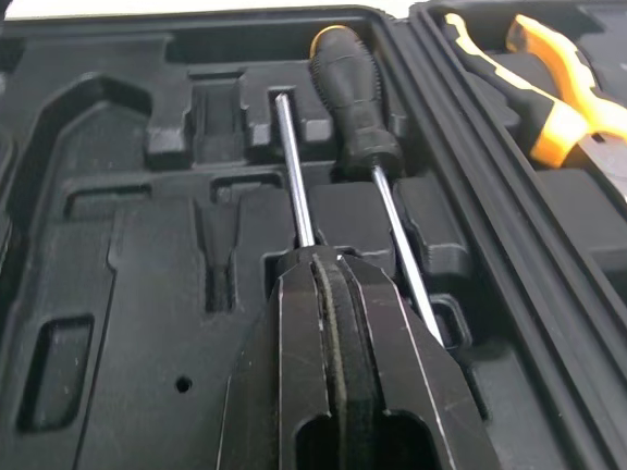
Please report the distance between the lens and the thin screwdriver near <293, 175>. No need to be exact.
Roughly 13 centimetres.

Please tell me the depth of the surface at <226, 249> as seen from the camera. No need to be exact.
Approximately 12 centimetres.

What distance is there between the thin screwdriver near <293, 175> and the surface at <226, 249>? No need to be exact.
About 3 centimetres, straight-line.

Report the point-to-point distance between the surface at <598, 46> and the surface at <588, 56>. No need to be exact.
~1 centimetre

